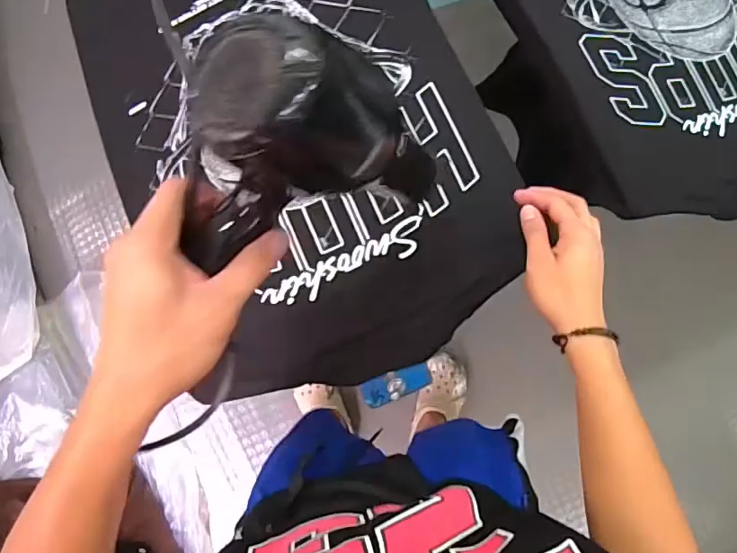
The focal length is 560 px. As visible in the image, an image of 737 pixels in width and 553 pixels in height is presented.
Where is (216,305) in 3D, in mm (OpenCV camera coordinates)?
(-79, 14, 280)

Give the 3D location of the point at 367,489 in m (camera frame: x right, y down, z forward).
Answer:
(-0.002, 0.211, 0.523)

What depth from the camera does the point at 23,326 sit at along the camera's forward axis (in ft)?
4.278

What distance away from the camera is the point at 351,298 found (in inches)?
22.24

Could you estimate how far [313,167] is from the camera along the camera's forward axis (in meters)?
0.299

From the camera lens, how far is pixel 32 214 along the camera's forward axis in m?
1.513

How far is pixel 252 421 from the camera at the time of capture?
139.9 centimetres

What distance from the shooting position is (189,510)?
135.7cm

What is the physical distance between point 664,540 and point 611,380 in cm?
13.4

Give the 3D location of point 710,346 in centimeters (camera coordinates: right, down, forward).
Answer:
(97.1, 16.2, 135.2)

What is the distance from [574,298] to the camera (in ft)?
1.401

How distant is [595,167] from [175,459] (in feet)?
4.206

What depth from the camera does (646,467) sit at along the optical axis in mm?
369

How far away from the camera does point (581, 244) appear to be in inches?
17.39
